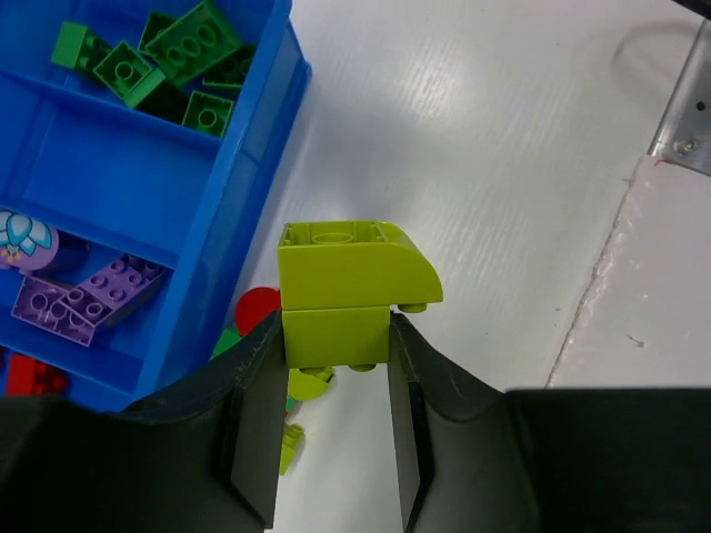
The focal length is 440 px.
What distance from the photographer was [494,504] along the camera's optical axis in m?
0.045

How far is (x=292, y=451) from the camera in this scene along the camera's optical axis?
0.284 m

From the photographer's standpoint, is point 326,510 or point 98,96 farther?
point 98,96

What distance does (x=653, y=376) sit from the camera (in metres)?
0.286

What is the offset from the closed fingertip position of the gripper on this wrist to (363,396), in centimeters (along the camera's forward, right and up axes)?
(15.8, 1.0, -7.3)

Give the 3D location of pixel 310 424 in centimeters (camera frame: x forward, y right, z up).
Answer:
(31.0, -3.5, -11.3)

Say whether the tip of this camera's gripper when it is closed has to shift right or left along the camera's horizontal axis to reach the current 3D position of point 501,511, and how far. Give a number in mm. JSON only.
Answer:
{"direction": "right", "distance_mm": 21}

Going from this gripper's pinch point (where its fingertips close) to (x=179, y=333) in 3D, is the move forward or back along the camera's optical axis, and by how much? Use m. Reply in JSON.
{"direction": "forward", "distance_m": 0.098}

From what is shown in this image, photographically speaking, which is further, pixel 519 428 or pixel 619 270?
pixel 619 270

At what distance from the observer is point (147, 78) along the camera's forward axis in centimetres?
28.3

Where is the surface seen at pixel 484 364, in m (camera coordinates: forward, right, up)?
(0.301, 0.087, -0.068)

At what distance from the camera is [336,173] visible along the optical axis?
0.316 metres

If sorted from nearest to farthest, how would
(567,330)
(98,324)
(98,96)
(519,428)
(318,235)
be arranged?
1. (519,428)
2. (318,235)
3. (98,324)
4. (567,330)
5. (98,96)

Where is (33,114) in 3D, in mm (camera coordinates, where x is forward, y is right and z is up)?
(319, -241, 112)

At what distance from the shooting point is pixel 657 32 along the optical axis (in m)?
0.300

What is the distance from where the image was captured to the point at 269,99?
0.884ft

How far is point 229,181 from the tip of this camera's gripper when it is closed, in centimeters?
13.0

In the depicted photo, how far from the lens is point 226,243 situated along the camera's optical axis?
10.83 inches

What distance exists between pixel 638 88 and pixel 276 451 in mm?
332

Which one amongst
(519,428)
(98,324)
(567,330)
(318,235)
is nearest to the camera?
(519,428)

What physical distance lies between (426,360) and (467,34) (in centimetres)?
29.2

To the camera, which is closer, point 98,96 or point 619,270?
point 619,270

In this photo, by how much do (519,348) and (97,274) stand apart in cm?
29.0

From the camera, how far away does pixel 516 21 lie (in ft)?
1.013

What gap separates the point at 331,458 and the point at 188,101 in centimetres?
27.6

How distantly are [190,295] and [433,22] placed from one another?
0.254 meters

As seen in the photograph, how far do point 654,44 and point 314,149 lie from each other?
0.813 feet
